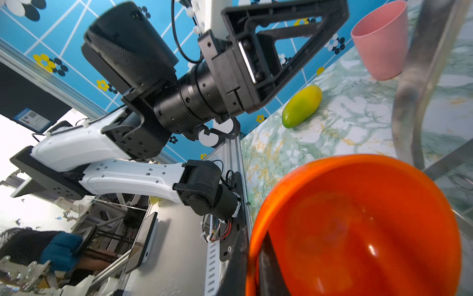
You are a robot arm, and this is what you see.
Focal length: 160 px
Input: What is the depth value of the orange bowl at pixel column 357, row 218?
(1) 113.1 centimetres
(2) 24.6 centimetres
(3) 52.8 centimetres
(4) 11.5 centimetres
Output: 4
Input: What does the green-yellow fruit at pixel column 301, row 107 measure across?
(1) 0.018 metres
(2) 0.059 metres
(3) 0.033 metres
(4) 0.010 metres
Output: 2
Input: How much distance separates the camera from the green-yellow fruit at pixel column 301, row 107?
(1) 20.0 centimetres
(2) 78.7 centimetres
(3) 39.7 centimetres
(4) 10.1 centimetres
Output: 3
